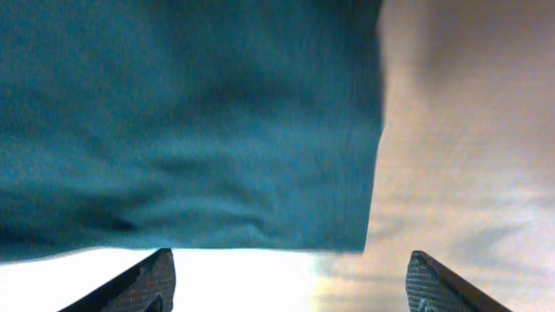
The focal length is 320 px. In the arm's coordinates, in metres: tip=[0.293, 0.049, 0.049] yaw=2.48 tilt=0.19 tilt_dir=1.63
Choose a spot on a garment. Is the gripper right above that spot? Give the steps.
Garment: pixel (180, 100)
Spot straight below the gripper: (274, 159)
Offset right in the image ≈ -0.037 m
Offset up in the image ≈ 0.030 m
Image right, in the arm's axes = (cos(yaw), sin(yaw)) = (cos(2.48), sin(2.48)) = (-0.789, 0.614)
Image up, in the arm's axes = (-sin(yaw), cos(yaw)) = (-0.614, -0.789)
Move = offset right · image right + offset up · image up = -0.037 · (-0.789, 0.614) + 0.030 · (-0.614, -0.789) = (0.011, -0.046) m
Goal = tip + move = (0.293, 0.049) + (0.011, -0.046) = (0.304, 0.003) m
Length of the move = √(0.011² + (-0.046)²) = 0.047 m
Lined up (within 0.02 m)? 0.047 ≥ 0.02, so no
